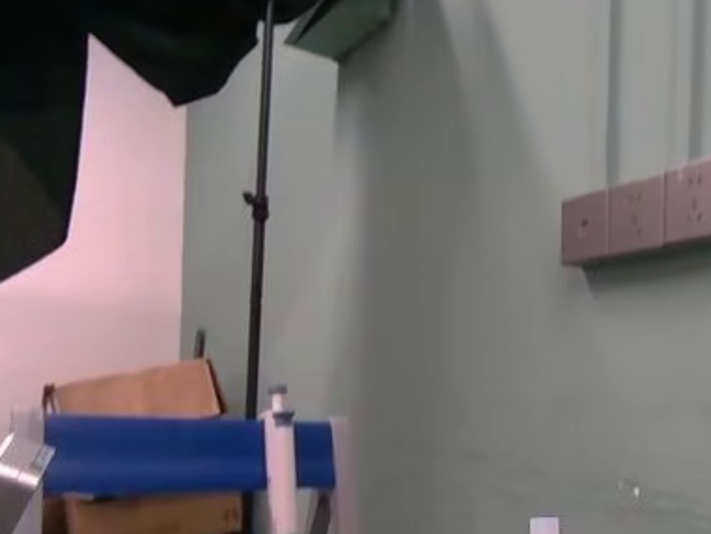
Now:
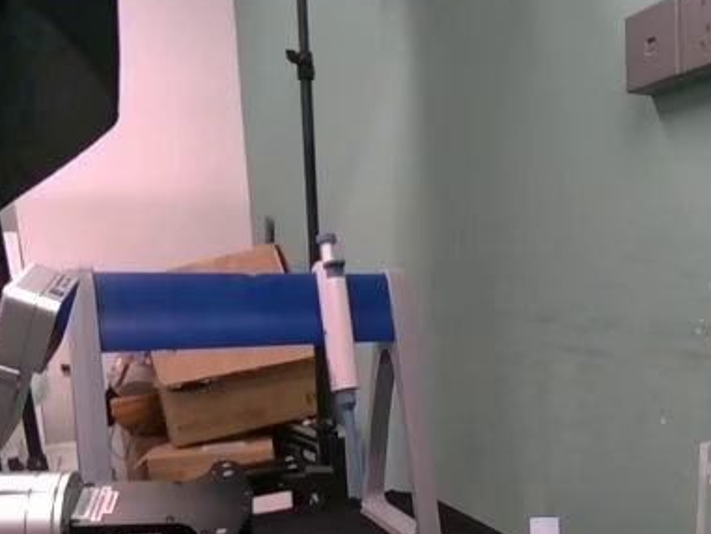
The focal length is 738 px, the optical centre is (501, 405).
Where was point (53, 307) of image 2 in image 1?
[33, 482]
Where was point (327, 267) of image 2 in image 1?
[276, 417]
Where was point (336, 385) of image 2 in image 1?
[277, 531]
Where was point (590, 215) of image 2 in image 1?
[522, 368]
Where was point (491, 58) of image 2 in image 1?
[436, 215]
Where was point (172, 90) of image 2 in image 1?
[115, 201]
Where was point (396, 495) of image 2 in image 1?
out of view
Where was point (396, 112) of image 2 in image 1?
[341, 250]
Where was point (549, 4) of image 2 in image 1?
[493, 177]
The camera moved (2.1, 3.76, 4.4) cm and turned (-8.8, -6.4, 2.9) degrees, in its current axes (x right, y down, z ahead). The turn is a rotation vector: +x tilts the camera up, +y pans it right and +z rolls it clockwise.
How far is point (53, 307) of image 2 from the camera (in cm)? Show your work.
In image 1: (33, 482)
Lens distortion: small
Without the rotation = (33, 482) rotated by (8.8, 6.4, -2.9) degrees = (145, 387)
Shift in x = 145 - 53 = 92 px
Pixels from centre = 145 - 501 = -356 px
Depth = (focal length · move right - pixels from centre · move ahead) / shift = (738 · 2.1 - (-356) · 4.4) / 92 = (1549.8 - (-1566.4)) / 92 = 3116.2 / 92 = 33.9 cm
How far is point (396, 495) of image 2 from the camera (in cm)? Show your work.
In image 1: out of view, so can't triangulate
Depth ≈ 89.6 cm
